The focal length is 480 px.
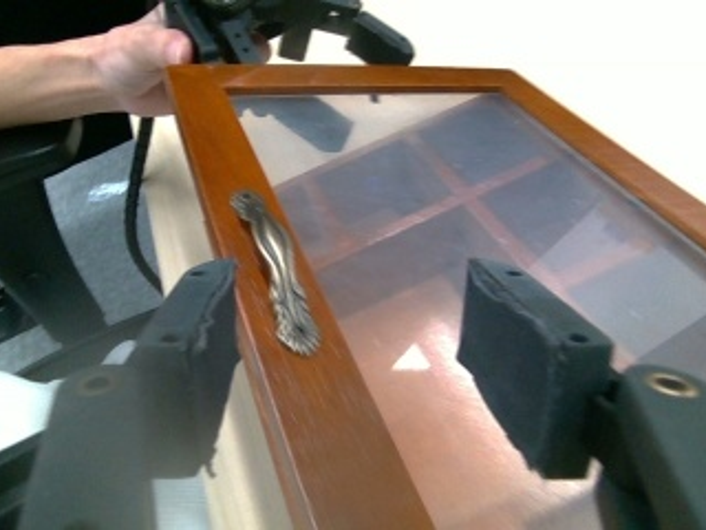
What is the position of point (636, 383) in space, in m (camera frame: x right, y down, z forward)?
(0.041, 0.017, 0.073)

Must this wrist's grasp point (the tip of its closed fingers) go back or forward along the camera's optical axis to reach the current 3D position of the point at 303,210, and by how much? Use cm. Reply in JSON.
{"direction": "forward", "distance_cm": 7.7}

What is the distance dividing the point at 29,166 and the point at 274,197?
11.42 inches

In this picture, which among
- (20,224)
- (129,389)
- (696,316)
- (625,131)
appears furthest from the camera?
(20,224)

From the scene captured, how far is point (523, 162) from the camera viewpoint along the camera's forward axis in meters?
0.24

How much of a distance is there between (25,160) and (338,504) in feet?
1.25

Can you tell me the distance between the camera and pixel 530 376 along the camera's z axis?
0.279ft

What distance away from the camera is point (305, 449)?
0.312 feet

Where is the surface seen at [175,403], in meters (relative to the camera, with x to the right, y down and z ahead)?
(-0.029, 0.022, 0.076)

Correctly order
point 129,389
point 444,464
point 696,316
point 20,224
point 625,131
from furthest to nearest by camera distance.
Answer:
point 20,224
point 625,131
point 696,316
point 444,464
point 129,389

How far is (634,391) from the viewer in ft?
0.24

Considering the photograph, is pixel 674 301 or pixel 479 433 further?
pixel 674 301

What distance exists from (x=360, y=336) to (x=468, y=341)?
0.05m

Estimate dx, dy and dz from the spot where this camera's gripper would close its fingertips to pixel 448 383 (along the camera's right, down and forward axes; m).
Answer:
(0.031, 0.029, 0.036)

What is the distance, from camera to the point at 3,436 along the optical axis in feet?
0.94

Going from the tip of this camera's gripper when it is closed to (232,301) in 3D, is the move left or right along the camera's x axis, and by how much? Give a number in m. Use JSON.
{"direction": "left", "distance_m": 0.024}

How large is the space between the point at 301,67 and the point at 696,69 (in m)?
0.28

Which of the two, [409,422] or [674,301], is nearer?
[409,422]

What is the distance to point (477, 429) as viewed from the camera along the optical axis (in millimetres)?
135

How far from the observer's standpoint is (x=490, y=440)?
13.2 cm

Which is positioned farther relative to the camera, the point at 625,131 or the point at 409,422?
the point at 625,131

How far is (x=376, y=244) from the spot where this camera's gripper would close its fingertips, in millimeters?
77

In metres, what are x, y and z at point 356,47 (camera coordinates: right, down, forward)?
(0.001, -0.130, 0.287)

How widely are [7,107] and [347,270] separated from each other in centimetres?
32.9

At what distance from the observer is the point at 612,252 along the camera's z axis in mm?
209

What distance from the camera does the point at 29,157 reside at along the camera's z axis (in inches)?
13.74

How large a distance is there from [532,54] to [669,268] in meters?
0.26
